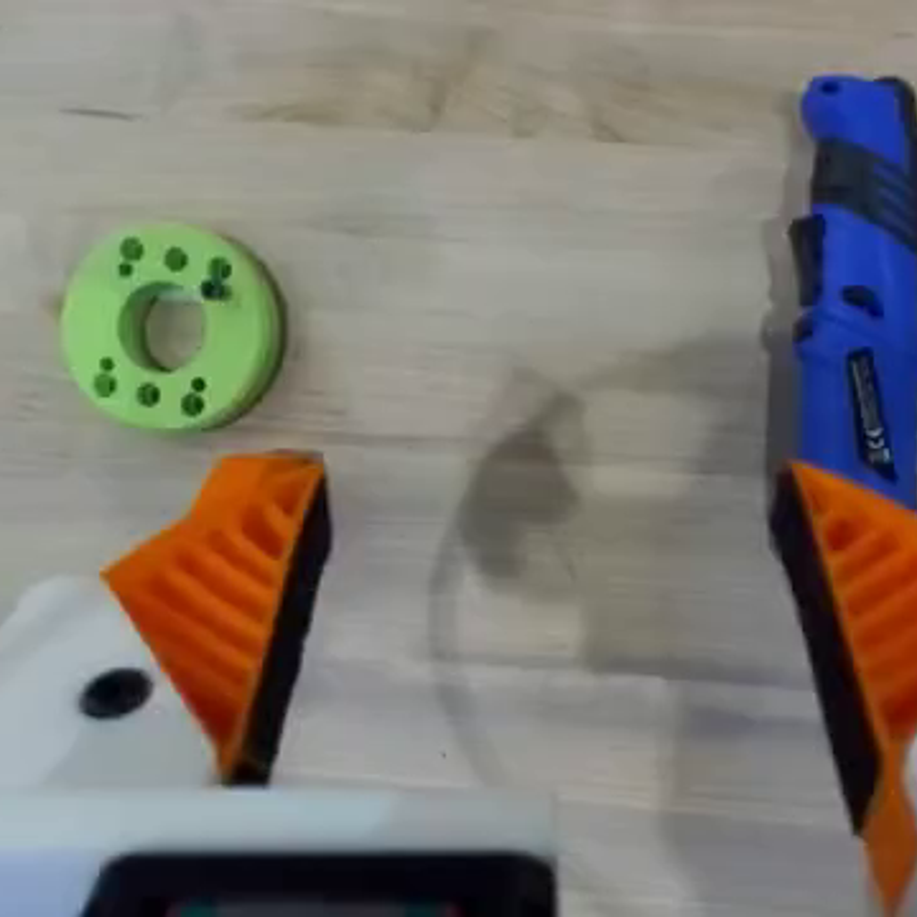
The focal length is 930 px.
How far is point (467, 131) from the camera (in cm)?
39.9
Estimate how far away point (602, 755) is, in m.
0.40
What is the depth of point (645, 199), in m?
0.40
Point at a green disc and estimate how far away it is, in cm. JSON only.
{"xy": [161, 258], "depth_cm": 38.6}
